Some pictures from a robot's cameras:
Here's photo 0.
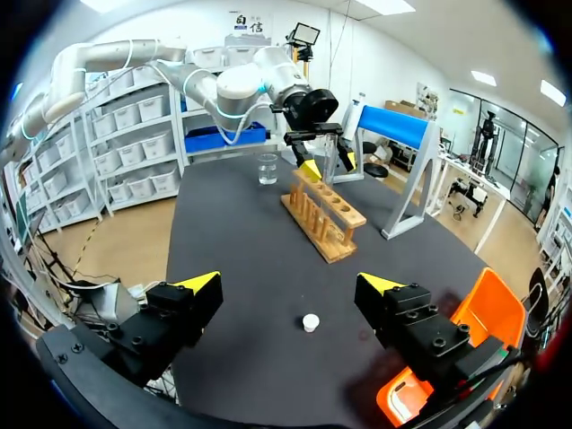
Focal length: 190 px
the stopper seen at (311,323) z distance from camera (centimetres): 22.1
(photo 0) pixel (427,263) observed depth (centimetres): 31.7
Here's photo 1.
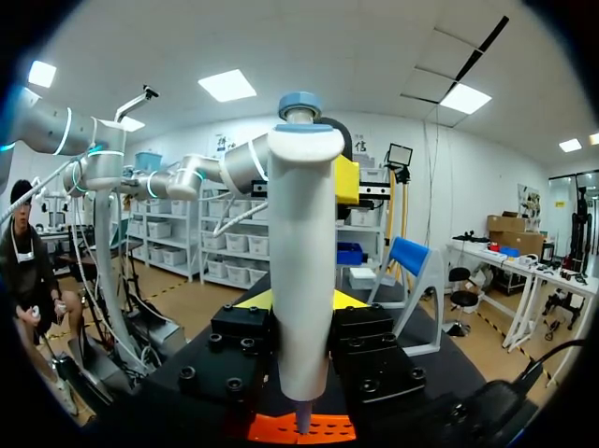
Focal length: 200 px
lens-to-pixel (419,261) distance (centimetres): 38.3
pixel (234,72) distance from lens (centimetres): 167.5
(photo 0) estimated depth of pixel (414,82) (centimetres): 260.1
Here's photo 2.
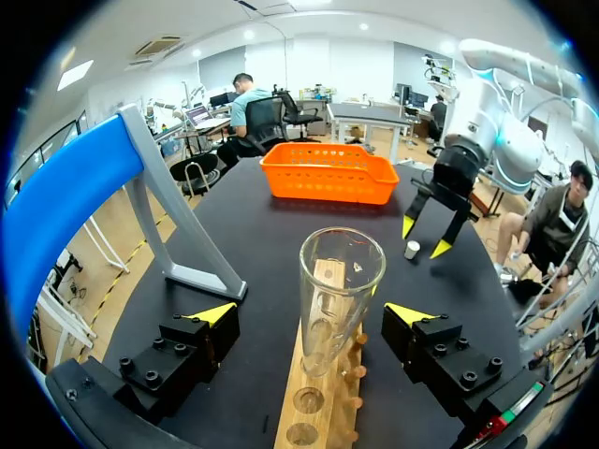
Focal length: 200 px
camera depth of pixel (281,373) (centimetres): 18.5
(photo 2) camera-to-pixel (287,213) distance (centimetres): 40.4
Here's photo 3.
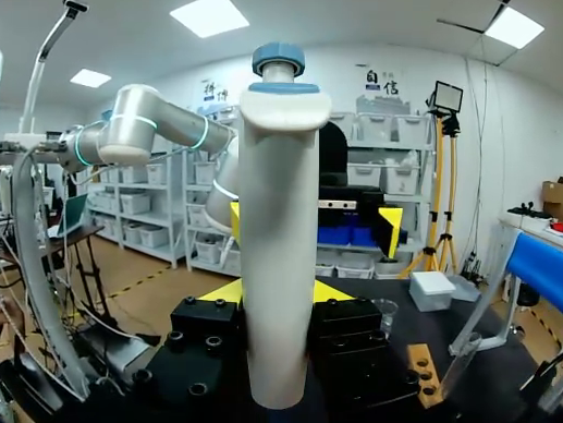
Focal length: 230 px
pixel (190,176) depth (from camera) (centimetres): 249.1
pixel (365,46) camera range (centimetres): 195.9
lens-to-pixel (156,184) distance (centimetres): 233.6
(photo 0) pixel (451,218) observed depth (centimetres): 171.2
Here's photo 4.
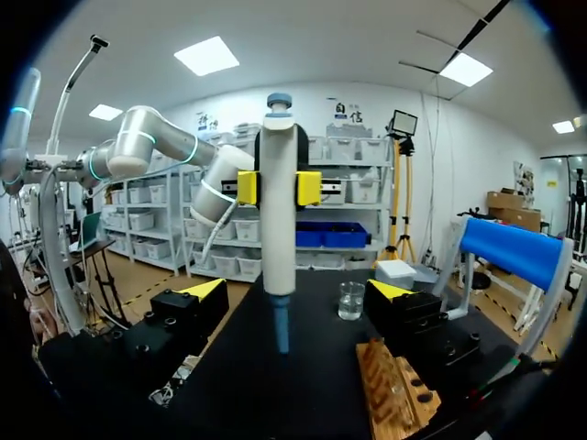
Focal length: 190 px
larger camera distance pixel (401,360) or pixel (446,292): pixel (446,292)
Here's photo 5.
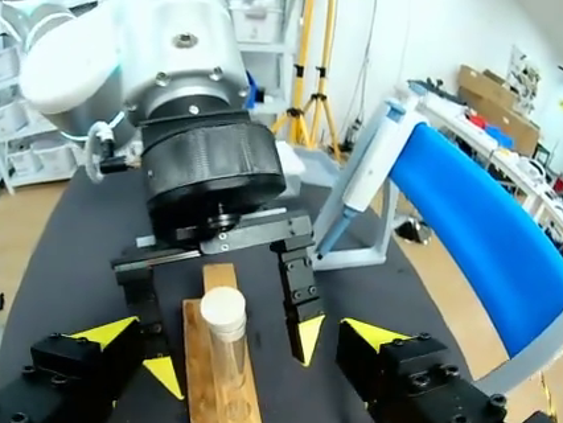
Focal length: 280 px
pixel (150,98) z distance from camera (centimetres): 15.7
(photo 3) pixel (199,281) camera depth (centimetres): 218.9
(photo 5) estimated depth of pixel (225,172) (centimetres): 10.4
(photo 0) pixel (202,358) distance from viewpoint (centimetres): 18.8
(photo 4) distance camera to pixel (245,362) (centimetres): 27.5
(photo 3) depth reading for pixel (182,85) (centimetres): 267.0
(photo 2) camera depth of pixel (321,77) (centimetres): 366.1
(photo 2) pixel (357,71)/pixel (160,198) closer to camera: pixel (160,198)
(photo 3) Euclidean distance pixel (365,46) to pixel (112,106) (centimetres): 433.4
